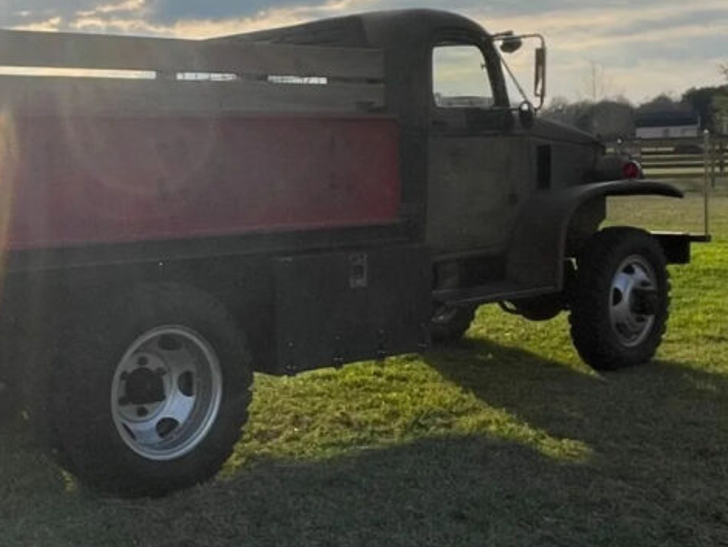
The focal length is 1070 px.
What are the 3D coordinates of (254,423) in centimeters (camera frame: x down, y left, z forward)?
(82, 60, 580)

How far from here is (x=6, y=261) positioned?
4029mm

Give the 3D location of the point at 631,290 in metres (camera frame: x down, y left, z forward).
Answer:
(0.11, -1.69, 7.23)

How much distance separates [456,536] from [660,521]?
830 millimetres

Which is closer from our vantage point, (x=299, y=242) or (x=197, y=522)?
(x=197, y=522)

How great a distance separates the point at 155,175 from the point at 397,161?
1.61 m

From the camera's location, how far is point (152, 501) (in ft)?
14.7

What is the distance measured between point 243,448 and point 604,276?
9.14 ft

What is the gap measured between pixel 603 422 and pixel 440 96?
2.01m

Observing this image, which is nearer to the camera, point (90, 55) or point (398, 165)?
point (90, 55)

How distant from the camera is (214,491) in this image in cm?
463

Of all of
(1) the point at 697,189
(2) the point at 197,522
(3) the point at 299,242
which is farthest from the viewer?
(1) the point at 697,189

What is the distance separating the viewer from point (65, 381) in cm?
418

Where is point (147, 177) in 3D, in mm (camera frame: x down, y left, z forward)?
(-402, 902, 4374)

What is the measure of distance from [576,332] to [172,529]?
141 inches

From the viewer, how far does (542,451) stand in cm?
535

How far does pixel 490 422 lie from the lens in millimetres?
5898

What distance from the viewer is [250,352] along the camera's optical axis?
197 inches

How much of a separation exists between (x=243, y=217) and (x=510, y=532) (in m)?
1.74

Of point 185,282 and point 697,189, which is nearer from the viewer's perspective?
point 185,282

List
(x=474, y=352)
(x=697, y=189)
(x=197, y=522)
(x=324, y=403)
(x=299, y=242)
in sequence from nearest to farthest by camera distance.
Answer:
(x=197, y=522), (x=299, y=242), (x=324, y=403), (x=474, y=352), (x=697, y=189)

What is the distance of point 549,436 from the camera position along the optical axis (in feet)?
18.4

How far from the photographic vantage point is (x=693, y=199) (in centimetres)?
2529
